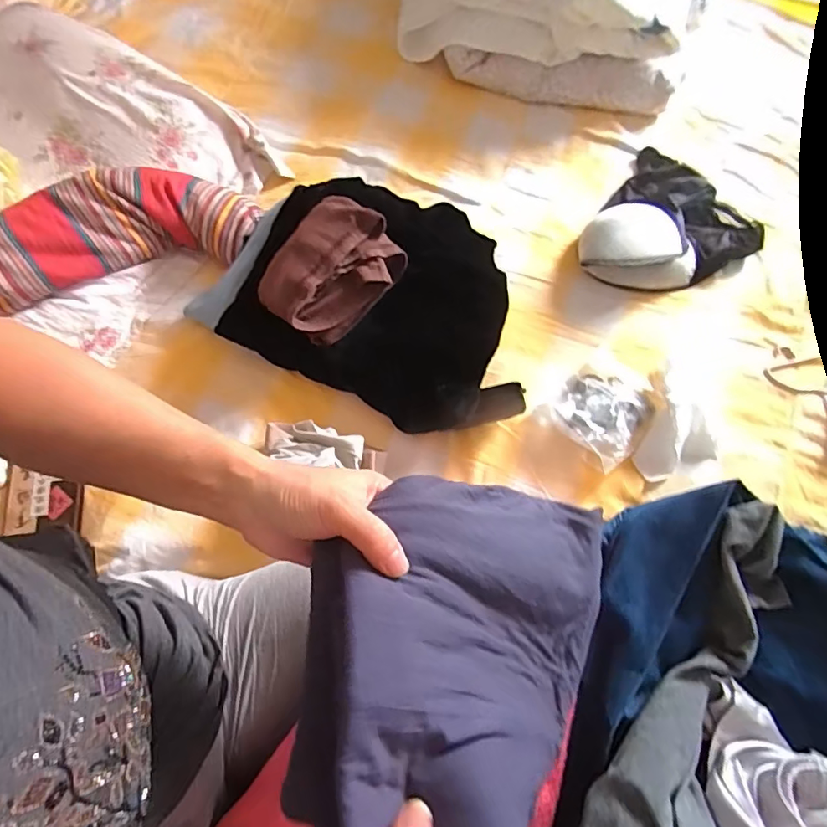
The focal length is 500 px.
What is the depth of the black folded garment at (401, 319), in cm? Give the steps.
Endpoints: (251, 268), (524, 410)
True span ≈ 36.7 cm
Span in pixels = √((524 − 251)² + (410 − 268)²) = 308 px
Depth = focal length × true span / span in pixels = 500 × 36.7 / 308 = 59.6 cm
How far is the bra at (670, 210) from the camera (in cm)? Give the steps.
Endpoints: (635, 158), (762, 248)
True span ≈ 21.4 cm
Span in pixels = √((762 − 635)² + (248 − 158)²) = 156 px
Depth = focal length × true span / span in pixels = 500 × 21.4 / 156 = 68.6 cm
